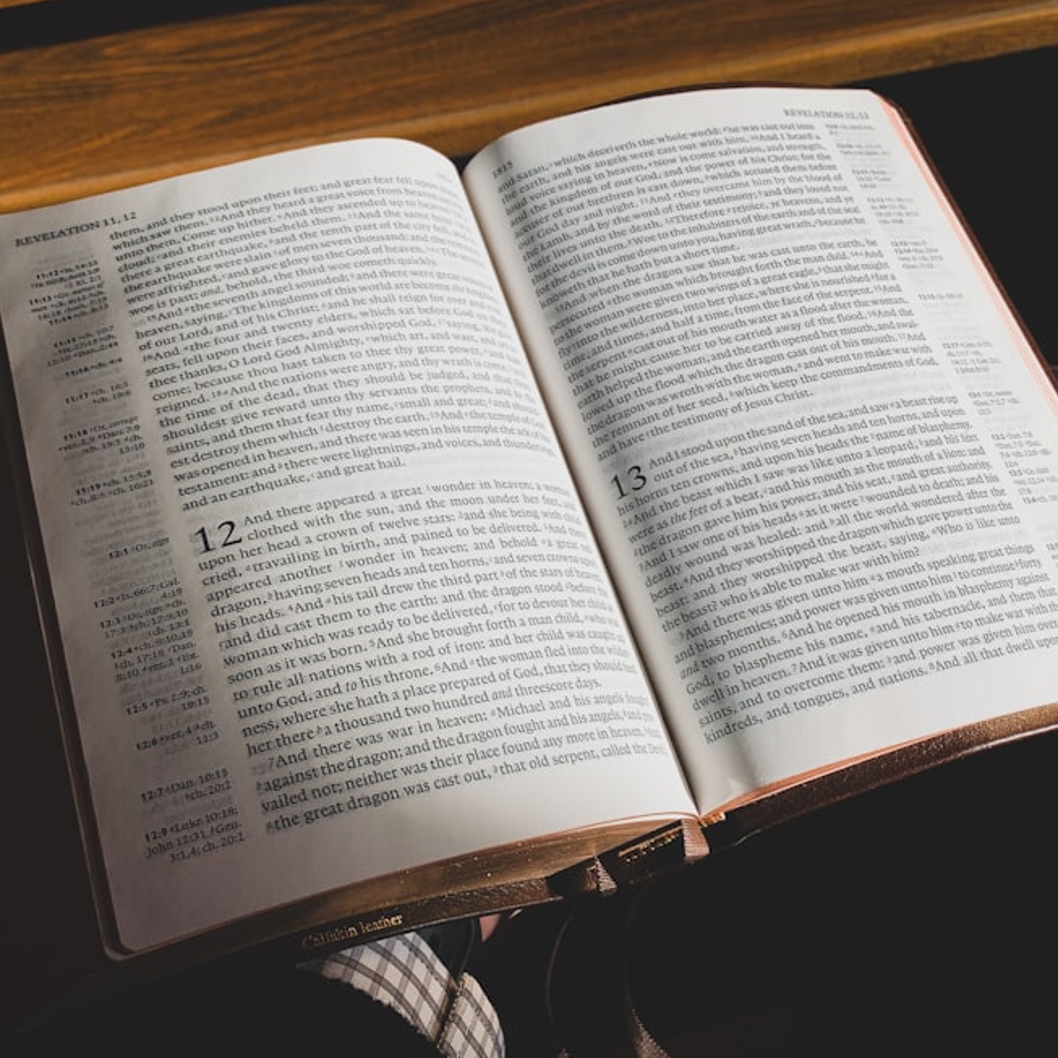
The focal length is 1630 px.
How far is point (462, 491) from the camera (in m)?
0.358
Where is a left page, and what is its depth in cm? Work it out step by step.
Position in the image: (310, 537)
Edge pixels: (187, 180), (413, 861)
Span in pixels = sqrt((413 - 187)^2 + (861 - 180)^2) = 718 px
Physical span: about 15.5 cm
Distance = focal length * physical span / span in pixels = 1630 * 15.5 / 718 = 35.2 cm
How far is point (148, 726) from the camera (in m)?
0.337
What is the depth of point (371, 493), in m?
0.354
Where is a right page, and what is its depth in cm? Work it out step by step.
Position in the image: (815, 444)
Edge pixels: (588, 114), (1016, 729)
Span in pixels = sqrt((1016 - 588)^2 + (729 - 114)^2) = 749 px
Physical span: about 17.1 cm
Distance = focal length * physical span / span in pixels = 1630 * 17.1 / 749 = 37.2 cm
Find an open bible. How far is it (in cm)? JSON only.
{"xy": [493, 525], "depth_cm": 35.5}
